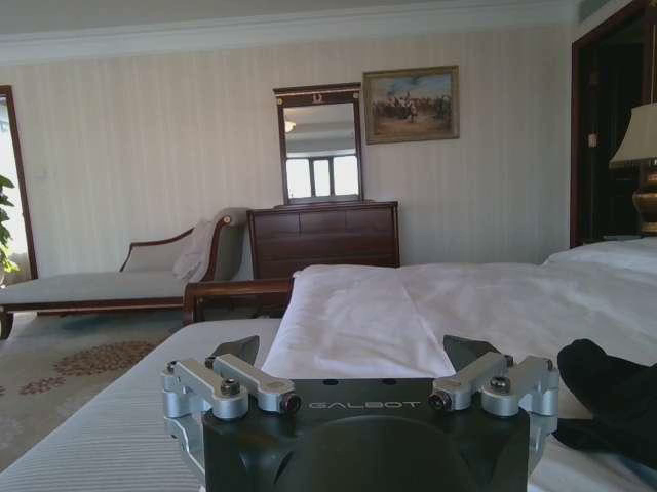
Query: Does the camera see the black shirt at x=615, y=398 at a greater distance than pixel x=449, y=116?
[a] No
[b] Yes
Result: a
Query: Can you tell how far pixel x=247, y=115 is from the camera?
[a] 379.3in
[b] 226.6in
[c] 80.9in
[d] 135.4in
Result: d
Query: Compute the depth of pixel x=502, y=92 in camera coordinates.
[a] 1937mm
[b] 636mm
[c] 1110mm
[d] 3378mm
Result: d
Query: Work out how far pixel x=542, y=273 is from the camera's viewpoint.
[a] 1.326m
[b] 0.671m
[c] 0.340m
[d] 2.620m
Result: a
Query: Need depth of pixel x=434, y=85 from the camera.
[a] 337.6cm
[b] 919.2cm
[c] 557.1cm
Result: a
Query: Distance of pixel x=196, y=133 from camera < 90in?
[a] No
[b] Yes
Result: a
